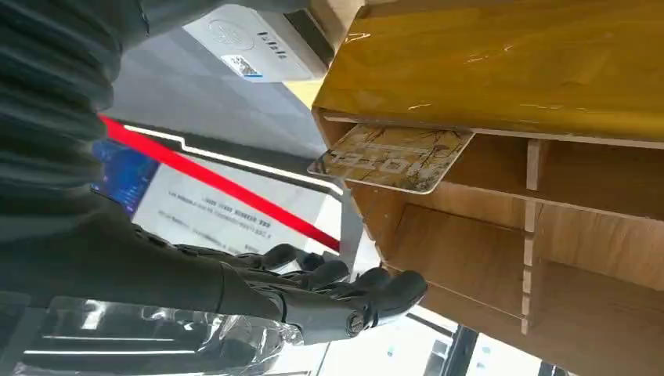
What's the camera depth reading for the surface at [235, 221]? Answer: 358.9cm.
Need depth of the surface at [647, 279] from the camera. Answer: 18.5cm.
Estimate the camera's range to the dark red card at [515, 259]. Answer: Dark red card not visible.
Give an estimate of the distance between the surface at [310, 63] and the card at [392, 157]. Answer: 11.4cm.
